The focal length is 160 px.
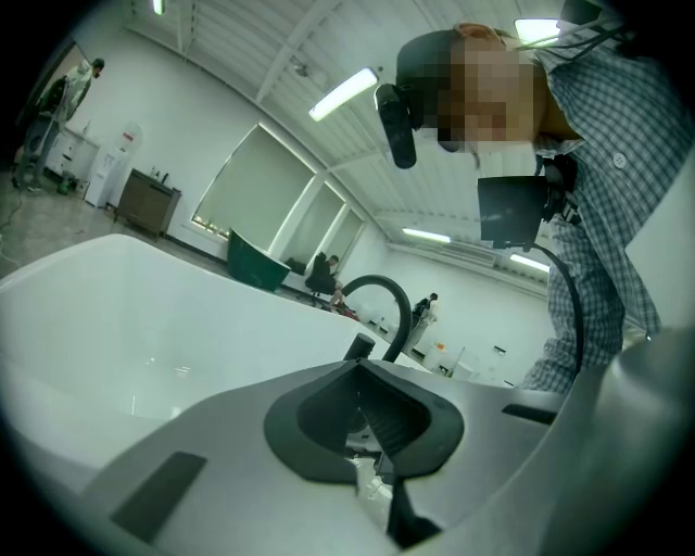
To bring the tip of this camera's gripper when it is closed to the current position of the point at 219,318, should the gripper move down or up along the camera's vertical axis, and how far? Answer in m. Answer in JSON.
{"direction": "down", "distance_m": 0.129}

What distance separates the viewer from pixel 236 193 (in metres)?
2.506

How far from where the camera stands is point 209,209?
2280 millimetres

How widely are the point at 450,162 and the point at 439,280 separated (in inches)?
118.86

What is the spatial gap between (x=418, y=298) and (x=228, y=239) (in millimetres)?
4558

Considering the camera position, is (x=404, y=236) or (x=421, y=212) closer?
(x=421, y=212)

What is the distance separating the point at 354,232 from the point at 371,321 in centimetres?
274.6

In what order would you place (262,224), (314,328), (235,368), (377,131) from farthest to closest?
(262,224)
(377,131)
(314,328)
(235,368)

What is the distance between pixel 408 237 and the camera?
4.629 m

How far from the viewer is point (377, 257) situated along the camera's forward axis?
510.1 centimetres

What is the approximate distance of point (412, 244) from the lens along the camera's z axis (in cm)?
479.6

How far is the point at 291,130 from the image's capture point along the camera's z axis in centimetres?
235.2

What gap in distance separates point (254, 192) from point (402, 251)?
14.121 ft

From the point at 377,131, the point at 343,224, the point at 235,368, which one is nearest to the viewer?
the point at 235,368

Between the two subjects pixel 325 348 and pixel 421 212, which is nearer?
pixel 325 348

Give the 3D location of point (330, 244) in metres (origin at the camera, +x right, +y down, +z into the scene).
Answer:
(-0.526, -0.831, 4.087)

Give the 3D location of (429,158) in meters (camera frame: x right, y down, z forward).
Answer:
(1.183, -1.818, 2.023)

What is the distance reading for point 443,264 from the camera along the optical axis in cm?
419.0

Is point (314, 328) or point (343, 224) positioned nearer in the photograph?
point (314, 328)

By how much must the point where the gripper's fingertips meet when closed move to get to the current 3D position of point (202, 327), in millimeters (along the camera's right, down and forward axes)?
(-638, 158, 427)

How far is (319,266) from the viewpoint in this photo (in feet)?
11.763

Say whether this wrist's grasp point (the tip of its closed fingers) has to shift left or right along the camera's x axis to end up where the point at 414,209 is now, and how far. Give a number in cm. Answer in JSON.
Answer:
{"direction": "right", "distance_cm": 144.5}

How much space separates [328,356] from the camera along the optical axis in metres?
1.208

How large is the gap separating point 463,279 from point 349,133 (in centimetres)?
414.4

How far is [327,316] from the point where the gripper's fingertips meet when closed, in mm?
1048

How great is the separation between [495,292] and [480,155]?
3.150 metres

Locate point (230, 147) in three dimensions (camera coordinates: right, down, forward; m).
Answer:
(-2.141, -2.321, 2.050)
